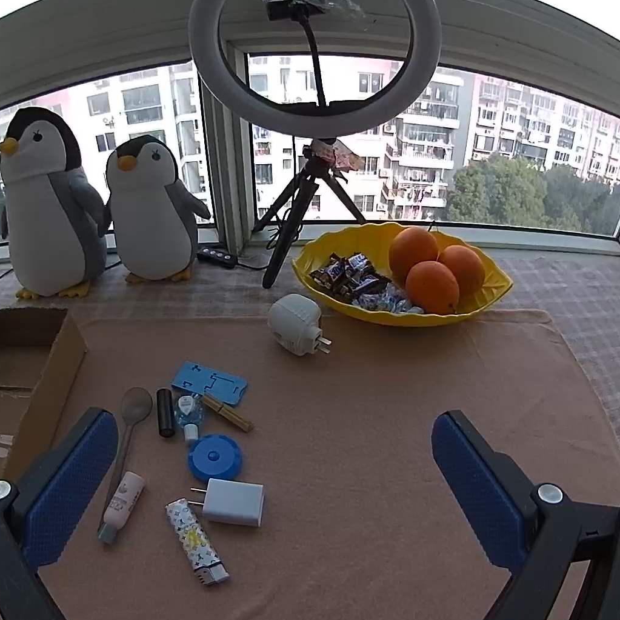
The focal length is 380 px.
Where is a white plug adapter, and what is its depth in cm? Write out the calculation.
Location: (298, 326)
Endpoints: (287, 294), (306, 355)
Apparent size = √((306 - 287)² + (355 - 294)²) = 64 px
Actual size ≈ 7.1 cm
Depth = focal length × actual size / apparent size = 380 × 7.1 / 64 = 42.2 cm
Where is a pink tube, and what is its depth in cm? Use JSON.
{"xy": [122, 503], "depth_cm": 27.3}
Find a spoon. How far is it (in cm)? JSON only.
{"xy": [130, 419], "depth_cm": 35.6}
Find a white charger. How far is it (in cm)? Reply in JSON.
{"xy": [233, 502], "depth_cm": 27.3}
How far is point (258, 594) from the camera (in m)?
0.23
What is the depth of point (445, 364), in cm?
40.2
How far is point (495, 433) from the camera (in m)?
0.32
